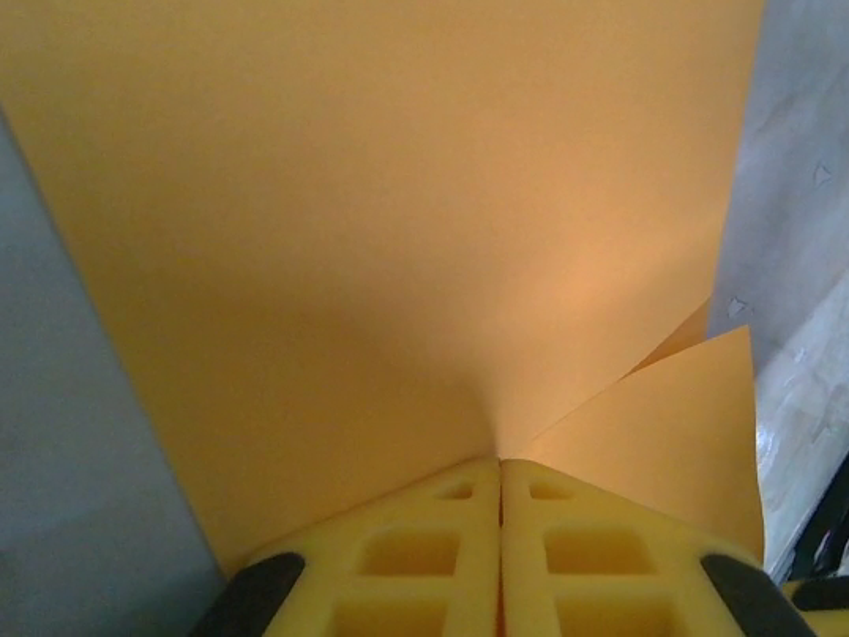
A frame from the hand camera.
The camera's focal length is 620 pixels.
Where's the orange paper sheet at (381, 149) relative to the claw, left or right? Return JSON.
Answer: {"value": "left"}
